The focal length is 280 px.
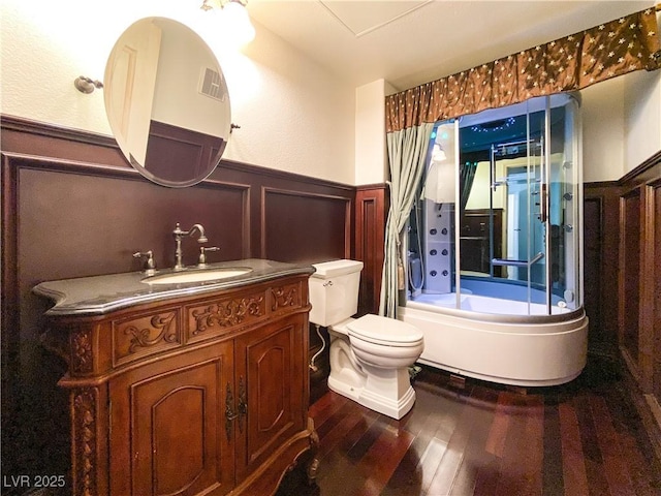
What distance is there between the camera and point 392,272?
7.50ft

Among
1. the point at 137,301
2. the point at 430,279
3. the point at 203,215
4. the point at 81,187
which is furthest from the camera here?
the point at 430,279

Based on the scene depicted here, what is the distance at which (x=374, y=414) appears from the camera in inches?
66.6

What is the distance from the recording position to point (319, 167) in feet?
6.82

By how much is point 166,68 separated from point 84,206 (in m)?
0.71

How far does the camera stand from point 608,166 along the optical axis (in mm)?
2172

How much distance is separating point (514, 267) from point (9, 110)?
3.55 m

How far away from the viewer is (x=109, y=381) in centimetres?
69

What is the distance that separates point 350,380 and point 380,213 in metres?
1.30

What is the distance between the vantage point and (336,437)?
1.51 meters

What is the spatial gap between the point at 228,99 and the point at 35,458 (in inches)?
63.9

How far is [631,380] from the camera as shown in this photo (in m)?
1.78

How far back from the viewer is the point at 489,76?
6.24 feet

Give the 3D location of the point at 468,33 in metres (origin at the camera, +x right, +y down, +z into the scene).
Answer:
(0.87, -1.35, 1.77)

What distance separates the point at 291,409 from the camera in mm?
1179

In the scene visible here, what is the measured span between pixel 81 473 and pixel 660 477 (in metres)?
2.14

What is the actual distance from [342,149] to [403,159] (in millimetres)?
504

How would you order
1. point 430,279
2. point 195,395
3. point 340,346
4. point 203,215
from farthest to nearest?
point 430,279 > point 340,346 > point 203,215 > point 195,395

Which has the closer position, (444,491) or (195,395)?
(195,395)

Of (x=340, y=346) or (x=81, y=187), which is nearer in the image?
(x=81, y=187)

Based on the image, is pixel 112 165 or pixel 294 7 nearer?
pixel 112 165

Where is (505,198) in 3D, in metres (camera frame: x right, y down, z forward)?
(1.83, -0.51, 2.94)

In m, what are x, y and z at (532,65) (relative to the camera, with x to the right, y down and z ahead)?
(1.26, -1.14, 1.75)
